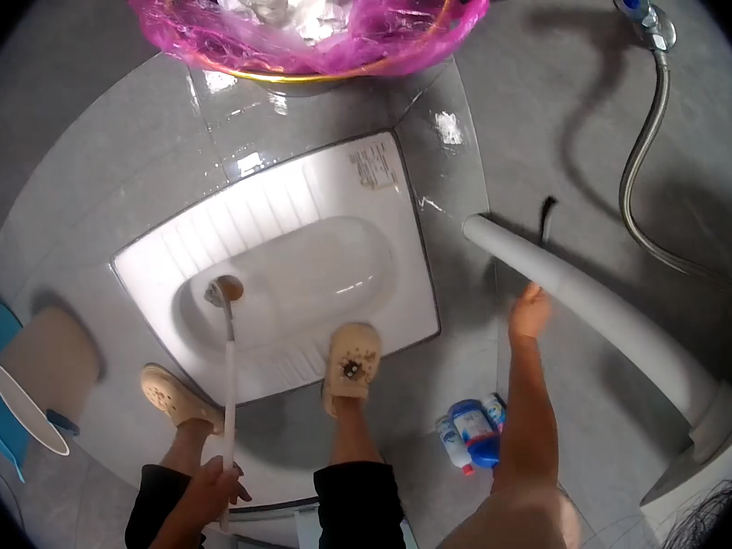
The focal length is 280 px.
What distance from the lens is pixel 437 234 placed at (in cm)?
50.4

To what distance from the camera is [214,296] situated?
416 mm

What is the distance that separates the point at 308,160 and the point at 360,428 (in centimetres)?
46.1

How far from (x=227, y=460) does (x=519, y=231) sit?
546mm

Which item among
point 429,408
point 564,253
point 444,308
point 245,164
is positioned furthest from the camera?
point 429,408

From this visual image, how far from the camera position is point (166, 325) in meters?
0.45

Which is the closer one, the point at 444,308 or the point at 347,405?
the point at 347,405

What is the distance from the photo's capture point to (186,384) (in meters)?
0.50

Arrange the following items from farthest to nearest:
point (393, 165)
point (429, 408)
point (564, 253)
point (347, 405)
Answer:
1. point (429, 408)
2. point (347, 405)
3. point (393, 165)
4. point (564, 253)

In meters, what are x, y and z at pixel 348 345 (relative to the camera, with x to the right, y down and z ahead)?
(-0.033, 0.133, 0.518)

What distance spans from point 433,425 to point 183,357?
0.71 metres

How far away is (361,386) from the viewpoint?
0.53m

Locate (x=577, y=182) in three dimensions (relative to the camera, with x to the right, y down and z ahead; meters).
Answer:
(0.259, -0.112, 0.259)

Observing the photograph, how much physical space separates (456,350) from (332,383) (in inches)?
11.99

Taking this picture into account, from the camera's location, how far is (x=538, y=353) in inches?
14.04

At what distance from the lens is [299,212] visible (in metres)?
0.43

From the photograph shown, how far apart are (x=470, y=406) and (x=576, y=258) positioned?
588 millimetres

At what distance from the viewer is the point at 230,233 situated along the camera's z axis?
41.9cm

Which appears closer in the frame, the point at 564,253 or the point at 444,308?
the point at 564,253

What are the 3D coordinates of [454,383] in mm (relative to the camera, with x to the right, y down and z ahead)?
(233, 289, 680)

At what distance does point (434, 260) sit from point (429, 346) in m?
0.21

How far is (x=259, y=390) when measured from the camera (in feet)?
1.89
